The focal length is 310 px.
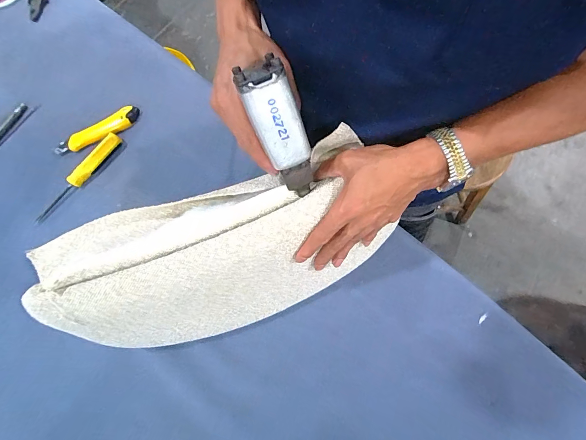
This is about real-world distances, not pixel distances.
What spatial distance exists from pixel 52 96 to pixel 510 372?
0.95 meters

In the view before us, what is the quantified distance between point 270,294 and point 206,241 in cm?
13.1

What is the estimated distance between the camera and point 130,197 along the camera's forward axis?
0.57 meters

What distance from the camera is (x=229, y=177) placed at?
548 millimetres

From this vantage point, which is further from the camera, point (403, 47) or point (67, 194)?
point (67, 194)

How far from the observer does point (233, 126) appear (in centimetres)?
30.3

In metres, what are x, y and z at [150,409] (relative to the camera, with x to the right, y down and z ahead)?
(-0.209, 0.279, 0.490)

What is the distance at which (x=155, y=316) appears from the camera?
0.37m

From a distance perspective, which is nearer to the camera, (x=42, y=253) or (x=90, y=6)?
(x=42, y=253)

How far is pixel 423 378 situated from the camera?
1.436 ft

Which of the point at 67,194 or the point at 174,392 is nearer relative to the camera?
the point at 174,392

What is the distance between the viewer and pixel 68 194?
58.5 cm

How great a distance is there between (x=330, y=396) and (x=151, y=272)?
11.75 inches

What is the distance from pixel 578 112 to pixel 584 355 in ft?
3.91

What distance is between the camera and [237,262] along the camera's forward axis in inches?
13.37

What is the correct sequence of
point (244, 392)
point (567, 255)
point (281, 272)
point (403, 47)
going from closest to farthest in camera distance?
point (403, 47) → point (281, 272) → point (244, 392) → point (567, 255)

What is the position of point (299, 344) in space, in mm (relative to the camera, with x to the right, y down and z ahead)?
(10, 186, 480)

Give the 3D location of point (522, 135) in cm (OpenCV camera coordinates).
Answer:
(19.9, -7.3, 26.1)

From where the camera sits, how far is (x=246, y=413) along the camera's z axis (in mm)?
460

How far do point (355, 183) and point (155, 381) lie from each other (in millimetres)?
432

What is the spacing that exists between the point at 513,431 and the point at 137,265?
50.8 cm

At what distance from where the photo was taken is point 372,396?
43.7cm

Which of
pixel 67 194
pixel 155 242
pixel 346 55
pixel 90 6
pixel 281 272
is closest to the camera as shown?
pixel 346 55
